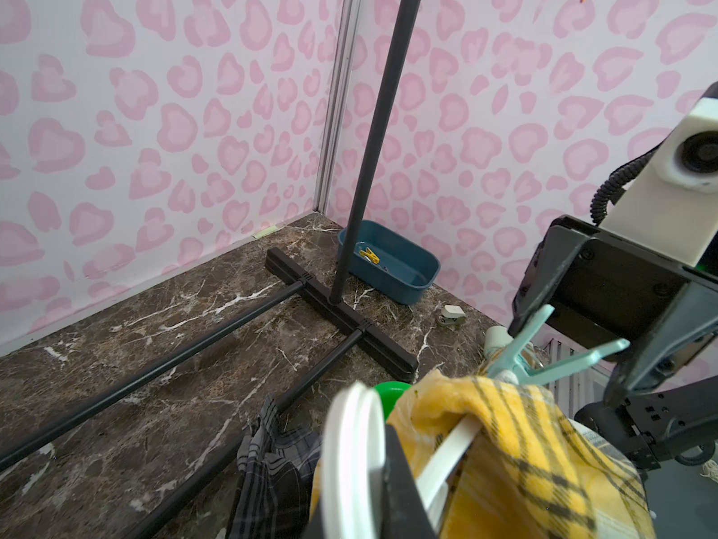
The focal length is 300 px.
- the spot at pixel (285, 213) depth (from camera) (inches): 33.3
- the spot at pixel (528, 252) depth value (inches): 26.9
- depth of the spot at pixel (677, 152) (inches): 5.8
